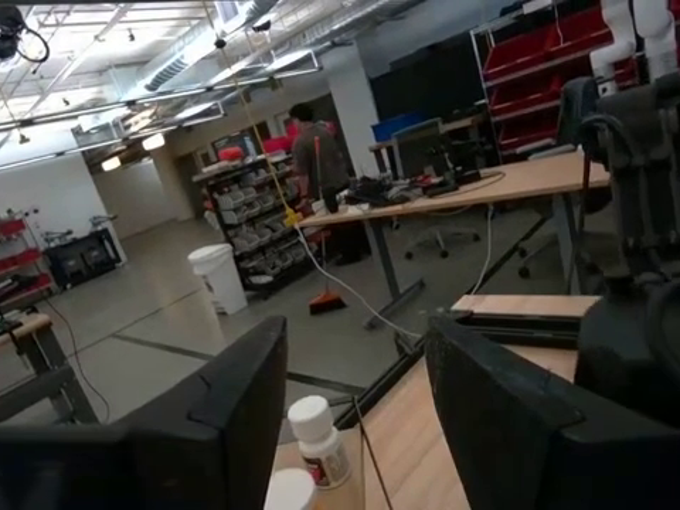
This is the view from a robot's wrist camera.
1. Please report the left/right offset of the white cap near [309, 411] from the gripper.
Left: 0.021 m.
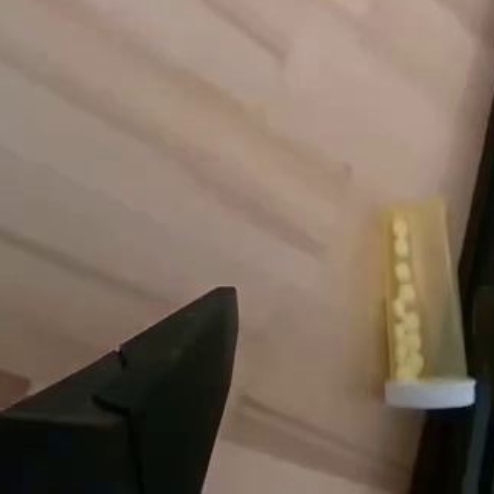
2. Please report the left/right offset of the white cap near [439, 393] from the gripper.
Right: 0.027 m.
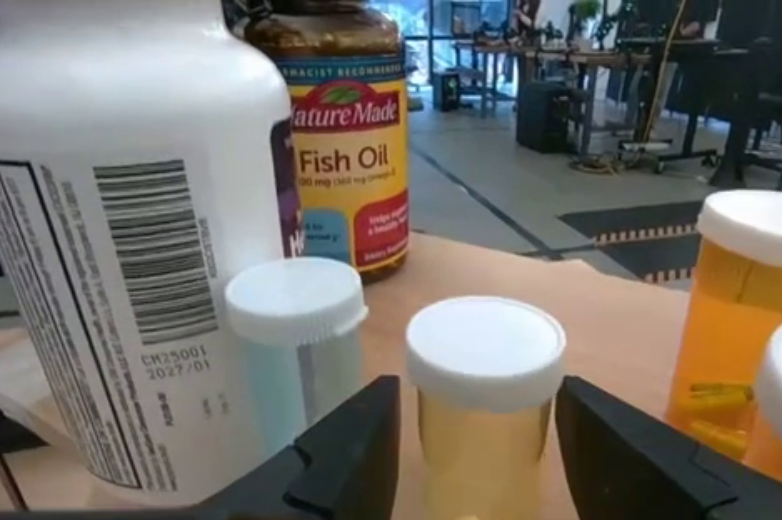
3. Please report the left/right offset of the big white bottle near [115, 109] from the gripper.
Left: 0.066 m.
